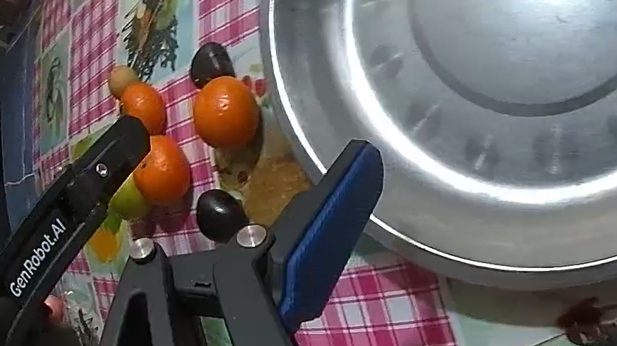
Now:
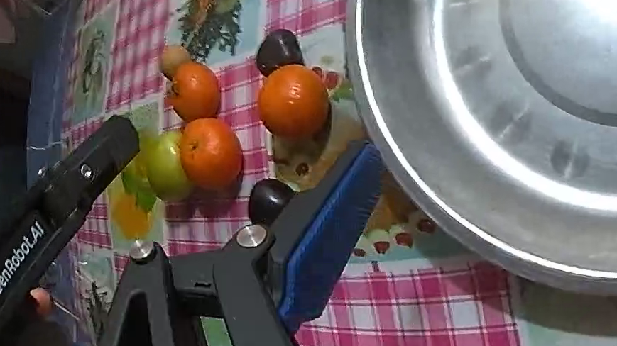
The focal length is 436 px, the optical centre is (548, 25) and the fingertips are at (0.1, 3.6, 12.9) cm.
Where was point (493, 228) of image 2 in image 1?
[414, 227]
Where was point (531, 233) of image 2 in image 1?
[450, 229]
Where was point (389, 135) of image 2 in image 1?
[305, 141]
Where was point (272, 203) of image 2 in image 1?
[219, 213]
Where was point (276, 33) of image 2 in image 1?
[206, 46]
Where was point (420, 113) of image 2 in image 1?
[335, 116]
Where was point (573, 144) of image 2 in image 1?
[485, 138]
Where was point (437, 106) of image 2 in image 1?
[350, 108]
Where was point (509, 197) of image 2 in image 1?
[426, 194]
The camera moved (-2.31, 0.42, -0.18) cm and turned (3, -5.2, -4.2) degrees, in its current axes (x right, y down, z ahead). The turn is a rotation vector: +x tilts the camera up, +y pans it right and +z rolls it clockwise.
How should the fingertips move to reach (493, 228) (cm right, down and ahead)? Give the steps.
In image 1: (414, 227)
Lens distortion: too large to triangulate
Estimated depth ≈ 13.5 cm
Right of the camera ≈ -1.8 cm
Down from the camera ≈ 6.9 cm
Offset = (right, down, depth) - fingertips = (-1.8, 6.9, 13.5) - (0.1, 3.6, 12.9) = (-1.9, 3.3, 0.6) cm
Between the fingers? no
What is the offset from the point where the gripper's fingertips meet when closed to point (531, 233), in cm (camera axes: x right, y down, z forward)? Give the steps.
In image 1: (450, 229)
Lens distortion: too large to triangulate
Estimated depth ≈ 13.8 cm
Right of the camera ≈ -0.6 cm
Down from the camera ≈ 7.2 cm
Offset = (right, down, depth) - fingertips = (-0.6, 7.2, 13.8) - (0.1, 3.6, 12.9) = (-0.7, 3.6, 0.9) cm
Between the fingers? no
